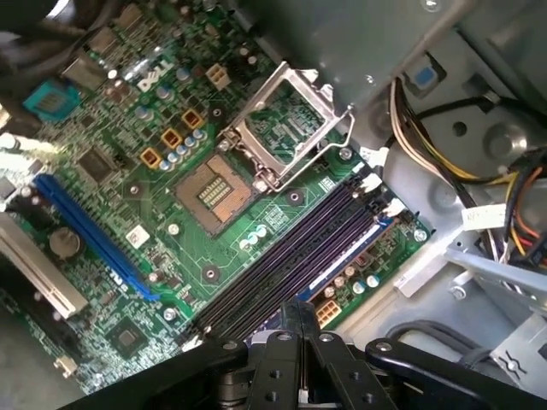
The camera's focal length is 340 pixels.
Query: Compute the depth of the point at [68, 231] in camera coordinates. [m]
Result: It's 0.218 m away.
Query: Compute the depth of the point at [218, 208] in camera coordinates. [m]
Result: It's 0.220 m away.
Query: Compute the depth of the point at [508, 60] in camera coordinates. [m]
Result: It's 0.211 m away.
